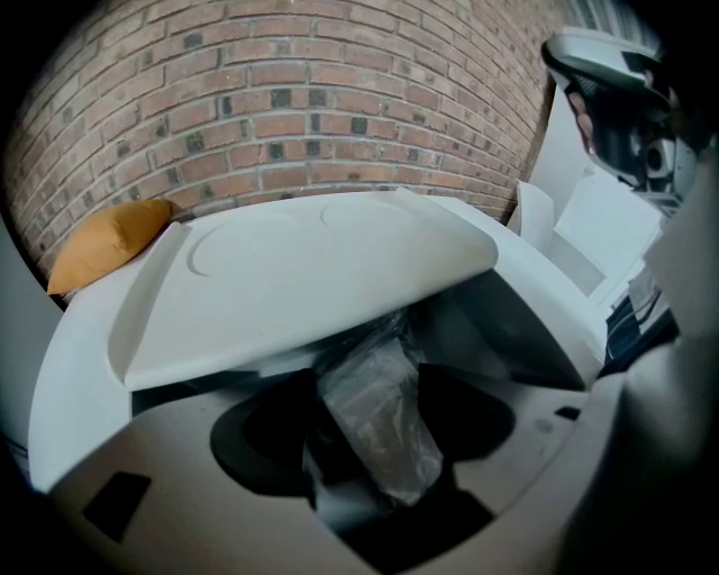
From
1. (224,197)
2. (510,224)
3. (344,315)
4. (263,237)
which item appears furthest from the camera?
(510,224)

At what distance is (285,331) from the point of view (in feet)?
0.21

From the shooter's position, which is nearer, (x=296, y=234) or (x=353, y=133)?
(x=296, y=234)

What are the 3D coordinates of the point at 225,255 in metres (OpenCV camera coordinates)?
(-0.087, -0.021, 0.091)

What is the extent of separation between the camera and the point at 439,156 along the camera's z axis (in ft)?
1.46

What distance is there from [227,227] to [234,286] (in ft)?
0.25

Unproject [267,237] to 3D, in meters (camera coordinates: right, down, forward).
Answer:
(-0.072, -0.039, 0.119)

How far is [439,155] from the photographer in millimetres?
440

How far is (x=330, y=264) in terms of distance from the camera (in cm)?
9.1

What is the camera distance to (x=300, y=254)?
4.13 inches

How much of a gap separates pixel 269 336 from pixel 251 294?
0.02 m

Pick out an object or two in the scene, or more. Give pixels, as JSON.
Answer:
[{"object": "small package", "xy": [381, 417]}]

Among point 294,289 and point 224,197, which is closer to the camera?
point 294,289

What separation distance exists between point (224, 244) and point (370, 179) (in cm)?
44.8

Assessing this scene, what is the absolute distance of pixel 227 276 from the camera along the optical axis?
7.9 centimetres

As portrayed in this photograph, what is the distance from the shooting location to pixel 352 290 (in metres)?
0.08

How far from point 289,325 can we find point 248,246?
7.0cm

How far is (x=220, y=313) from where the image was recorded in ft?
0.21
